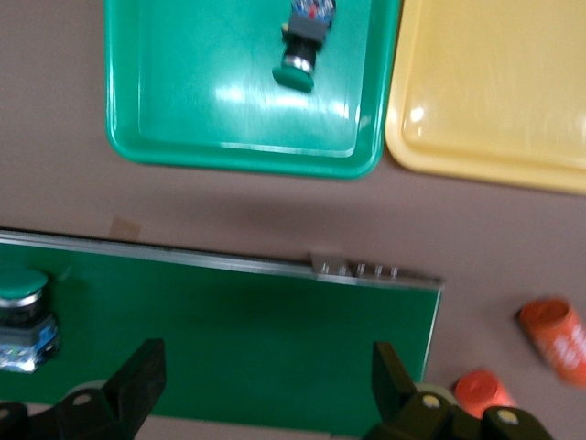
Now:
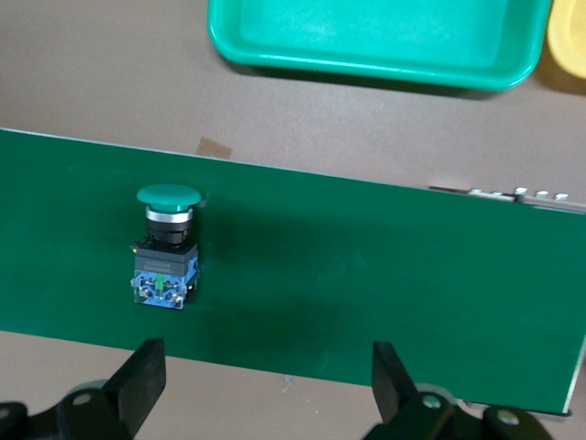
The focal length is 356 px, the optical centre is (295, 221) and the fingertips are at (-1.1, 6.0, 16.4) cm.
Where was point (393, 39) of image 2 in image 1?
[268, 135]
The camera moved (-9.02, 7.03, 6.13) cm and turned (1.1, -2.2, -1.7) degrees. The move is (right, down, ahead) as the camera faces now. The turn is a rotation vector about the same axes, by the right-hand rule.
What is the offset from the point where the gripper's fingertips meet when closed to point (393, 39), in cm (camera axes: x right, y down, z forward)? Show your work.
Match in image 1: (268, 135)
Lens distortion: small
With the camera's turn undone = (268, 135) rotated by (-1.1, 2.2, 1.7) degrees = (284, 142)
Shift in x = 284 − 393 = -109 px
Pixels from centre = 284 − 295 = -11 px
Depth = (focal length × move right − pixels from centre × move ahead) / shift = (356 × (-9.02) − (-11) × 6.13) / (-109) = (-3211.12 − (-67.43)) / (-109) = -3143.69 / (-109) = 28.8 cm
Right of the camera ≈ 8.0 cm
Down from the camera ≈ -14.9 cm
Offset = (right, down, depth) − fingertips = (8.0, -14.9, 28.8) − (-1.1, 6.0, 16.4) = (9.1, -20.9, 12.4) cm
Between the fingers? no
